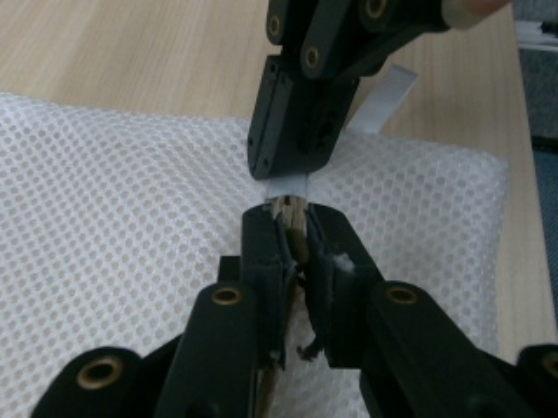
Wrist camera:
[request] How wide does the white strip at pixel x=381, y=103 measure (mm)? Digits only.
[reply] 10
[request] How far away from the viewer does the white strip at pixel x=381, y=103 sit (mm)? Digits only.
[reply] 136
